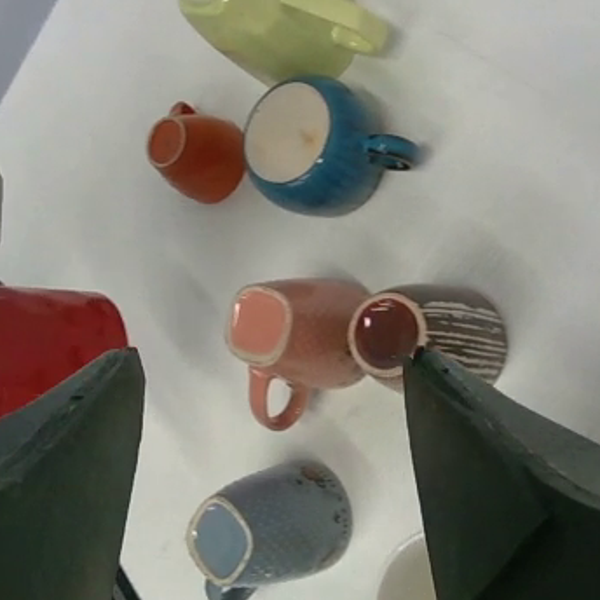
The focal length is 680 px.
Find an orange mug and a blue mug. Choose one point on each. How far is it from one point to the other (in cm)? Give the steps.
Orange mug: pixel (194, 149), depth ≈ 47.6 cm
Blue mug: pixel (318, 157), depth ≈ 39.6 cm
Offset in the image plane ≈ 8.5 cm
Depth offset = 47.6 − 39.6 = 8.0 cm
Distance = √(offset in the image plane² + depth offset²) = √(8.5² + 8.0²) = 11.7 cm
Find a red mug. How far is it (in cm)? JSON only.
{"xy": [42, 335], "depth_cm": 36.9}
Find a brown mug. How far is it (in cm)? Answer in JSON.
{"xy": [454, 320], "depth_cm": 33.5}
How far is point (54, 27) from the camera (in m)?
0.679
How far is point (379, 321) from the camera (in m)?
0.333
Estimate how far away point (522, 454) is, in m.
0.086
